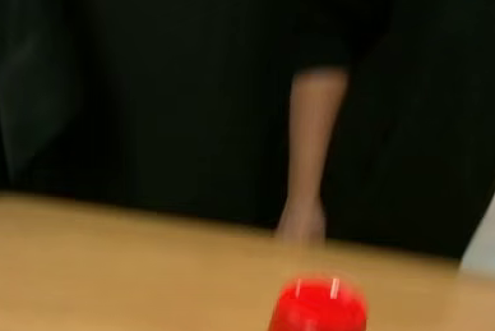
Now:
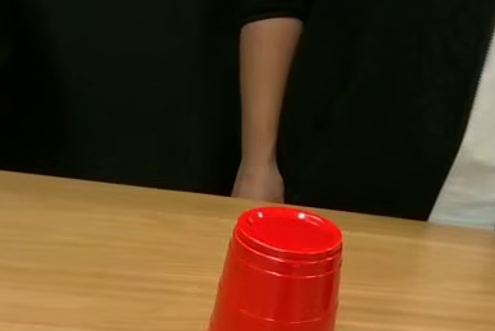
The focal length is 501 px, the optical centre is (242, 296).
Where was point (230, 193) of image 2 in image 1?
[276, 226]
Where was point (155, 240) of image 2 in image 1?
[204, 278]
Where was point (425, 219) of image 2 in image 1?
[458, 262]
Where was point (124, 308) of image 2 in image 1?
out of view
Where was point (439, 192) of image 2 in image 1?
[470, 238]
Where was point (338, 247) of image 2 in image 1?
[364, 314]
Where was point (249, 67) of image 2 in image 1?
[296, 117]
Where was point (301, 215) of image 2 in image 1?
[334, 281]
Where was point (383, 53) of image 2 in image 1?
[421, 110]
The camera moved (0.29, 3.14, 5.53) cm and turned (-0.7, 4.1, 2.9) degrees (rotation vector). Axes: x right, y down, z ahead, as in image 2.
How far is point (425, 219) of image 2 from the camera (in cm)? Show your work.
Match in image 1: (458, 262)
Lens distortion: small
Corrected for the turn = (458, 262) rotated by (0.7, -4.1, -2.9) degrees = (415, 247)
Shift in y = 247 − 219 = 28 px
Pixels from centre = 247 − 296 = -49 px
Depth = (focal length × move down − pixels from centre × move ahead) ÷ shift = (501 × 3.14 − (-49) × 5.53) ÷ 28 = (1573.14 − (-270.97)) ÷ 28 = 1844.11 ÷ 28 = 65.9 cm
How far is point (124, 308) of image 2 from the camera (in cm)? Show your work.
Match in image 1: out of view, so can't triangulate
Depth ≈ 39.3 cm
